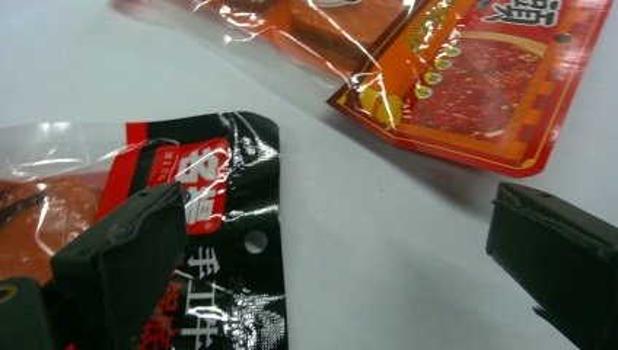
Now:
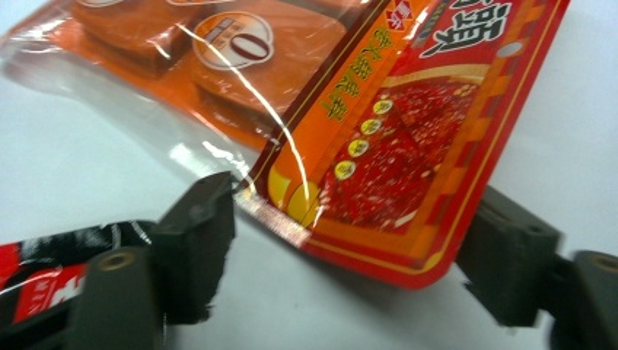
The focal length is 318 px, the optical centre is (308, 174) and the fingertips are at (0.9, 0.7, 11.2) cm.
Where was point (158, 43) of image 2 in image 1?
out of view
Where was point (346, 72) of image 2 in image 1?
[422, 18]
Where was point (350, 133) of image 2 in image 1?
[425, 65]
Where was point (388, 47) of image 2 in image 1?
[454, 6]
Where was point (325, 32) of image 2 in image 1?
out of view
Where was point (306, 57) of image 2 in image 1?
[389, 4]
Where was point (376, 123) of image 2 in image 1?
[447, 62]
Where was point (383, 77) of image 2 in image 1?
[451, 29]
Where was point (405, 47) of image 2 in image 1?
[468, 8]
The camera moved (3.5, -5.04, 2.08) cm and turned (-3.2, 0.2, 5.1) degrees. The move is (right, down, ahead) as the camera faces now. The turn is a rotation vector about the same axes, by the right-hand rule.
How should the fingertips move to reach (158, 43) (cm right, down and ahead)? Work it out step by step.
Match in image 1: out of view, so can't triangulate
Estimated depth ≈ 15.4 cm
Right of the camera = (x - centre x) × depth / focal length = (158 - 308) × 15.4 / 318 = -7.3 cm
Down from the camera = (y - centre y) × depth / focal length = (43 - 174) × 15.4 / 318 = -6.3 cm
Offset = (right, down, depth) - fingertips = (-7.3, -6.3, 15.4) - (0.9, 0.7, 11.2) = (-8.2, -7.0, 4.2) cm
If I closed now, would that point be between the fingertips? no
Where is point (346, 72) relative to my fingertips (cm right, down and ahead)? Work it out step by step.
Match in image 1: (422, 18)
Lens distortion: small
Without the rotation = (422, 18) rotated by (3.2, -0.2, -5.1) degrees = (409, -14)
Parallax in y = -14 - 72 = -86 px
Pixels from centre = -14 - 174 = -188 px
Depth = (focal length × move down - pixels from centre × move ahead) / parallax = (318 × (-5.04) - (-188) × 2.08) / (-86) = (-1602.72 - (-391.04)) / (-86) = -1211.68 / (-86) = 14.1 cm
Right of the camera = (x - centre x) × depth / focal length = (346 - 308) × 14.1 / 318 = 1.7 cm
Down from the camera = (y - centre y) × depth / focal length = (72 - 174) × 14.1 / 318 = -4.5 cm
Offset = (right, down, depth) - fingertips = (1.7, -4.5, 14.1) - (0.9, 0.7, 11.2) = (0.8, -5.2, 2.9) cm
If I closed now, would that point be between the fingertips? no
